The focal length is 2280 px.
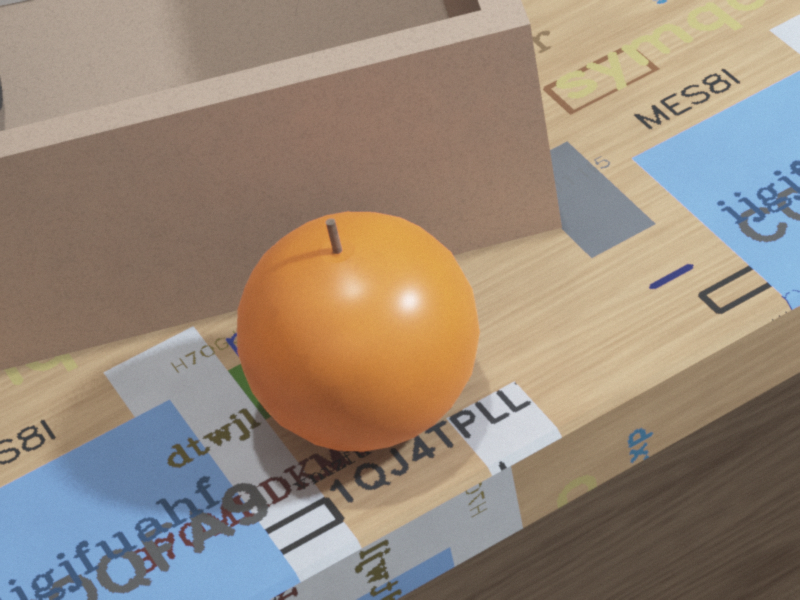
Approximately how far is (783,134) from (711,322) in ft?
0.26

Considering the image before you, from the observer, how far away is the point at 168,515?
1.986 feet

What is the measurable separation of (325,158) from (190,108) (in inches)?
1.66

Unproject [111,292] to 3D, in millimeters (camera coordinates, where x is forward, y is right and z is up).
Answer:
(643, -82, 2)

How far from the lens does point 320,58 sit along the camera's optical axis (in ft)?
2.01

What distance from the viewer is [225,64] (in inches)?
28.95

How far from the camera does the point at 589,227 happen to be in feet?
2.16

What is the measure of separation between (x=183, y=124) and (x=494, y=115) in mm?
86

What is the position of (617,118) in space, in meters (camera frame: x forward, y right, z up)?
(0.690, 0.066, 0.055)

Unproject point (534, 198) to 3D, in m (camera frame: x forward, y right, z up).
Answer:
(0.650, 0.038, 0.029)

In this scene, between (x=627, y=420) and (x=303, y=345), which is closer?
(x=303, y=345)

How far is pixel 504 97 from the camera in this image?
2.043ft

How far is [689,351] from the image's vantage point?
2.023 feet

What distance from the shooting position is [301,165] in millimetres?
625

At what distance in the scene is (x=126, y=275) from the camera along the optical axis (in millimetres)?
640

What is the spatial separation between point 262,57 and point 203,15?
0.03 metres

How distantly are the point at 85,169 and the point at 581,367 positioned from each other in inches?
5.68

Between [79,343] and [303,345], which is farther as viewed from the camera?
[79,343]

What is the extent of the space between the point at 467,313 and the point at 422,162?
6.2 centimetres

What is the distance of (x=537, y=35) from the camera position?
72.4 cm
